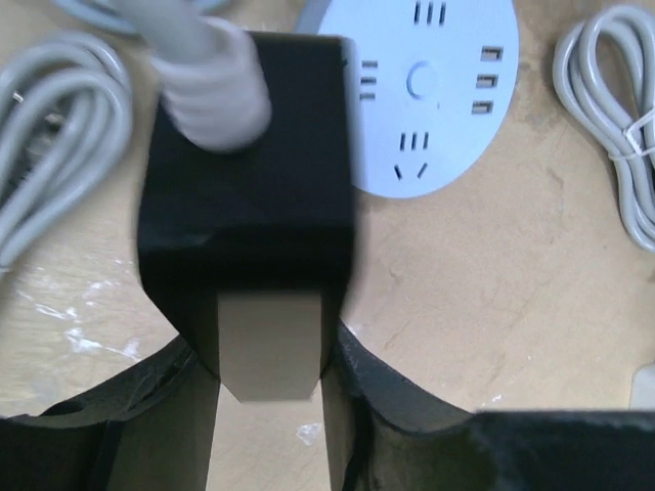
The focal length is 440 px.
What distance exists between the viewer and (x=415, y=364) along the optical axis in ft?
0.944

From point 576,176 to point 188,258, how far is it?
0.945 ft

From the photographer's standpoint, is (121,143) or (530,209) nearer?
(121,143)

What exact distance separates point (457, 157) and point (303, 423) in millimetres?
182

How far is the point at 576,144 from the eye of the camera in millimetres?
278

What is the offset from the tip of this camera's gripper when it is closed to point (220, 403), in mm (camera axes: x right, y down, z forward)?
(-44, 66, 105)

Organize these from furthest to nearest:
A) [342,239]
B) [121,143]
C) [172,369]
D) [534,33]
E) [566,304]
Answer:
[566,304] > [534,33] > [121,143] > [172,369] > [342,239]

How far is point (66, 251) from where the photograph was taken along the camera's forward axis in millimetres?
202

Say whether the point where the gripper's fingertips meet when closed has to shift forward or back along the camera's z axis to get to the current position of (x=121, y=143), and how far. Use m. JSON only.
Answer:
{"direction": "forward", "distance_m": 0.022}

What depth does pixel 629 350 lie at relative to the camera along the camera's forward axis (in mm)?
348

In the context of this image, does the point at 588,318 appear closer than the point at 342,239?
No

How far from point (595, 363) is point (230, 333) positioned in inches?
13.65

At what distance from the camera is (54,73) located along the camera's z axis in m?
0.157

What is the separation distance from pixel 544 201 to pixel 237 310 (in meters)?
0.262

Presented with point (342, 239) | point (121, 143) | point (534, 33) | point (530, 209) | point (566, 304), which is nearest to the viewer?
point (342, 239)

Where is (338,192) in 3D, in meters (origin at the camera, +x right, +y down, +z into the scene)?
(0.001, -0.007, 0.062)

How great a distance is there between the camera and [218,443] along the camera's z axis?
25.9cm

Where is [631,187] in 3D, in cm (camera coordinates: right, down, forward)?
(18.7, -3.6, 28.5)

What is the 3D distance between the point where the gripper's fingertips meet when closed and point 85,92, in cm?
10.9

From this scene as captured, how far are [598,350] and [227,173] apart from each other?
1.178ft

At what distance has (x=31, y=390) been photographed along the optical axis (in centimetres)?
21.5

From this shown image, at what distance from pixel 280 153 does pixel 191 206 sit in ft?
0.048

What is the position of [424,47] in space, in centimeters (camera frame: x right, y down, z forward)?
(4.1, -8.5, 19.2)

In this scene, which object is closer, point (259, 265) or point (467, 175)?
point (259, 265)

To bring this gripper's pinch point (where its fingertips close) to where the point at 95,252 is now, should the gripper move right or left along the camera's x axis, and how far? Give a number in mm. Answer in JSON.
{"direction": "left", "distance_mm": 94}

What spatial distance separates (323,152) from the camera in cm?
6.4

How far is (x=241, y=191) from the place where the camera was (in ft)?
0.198
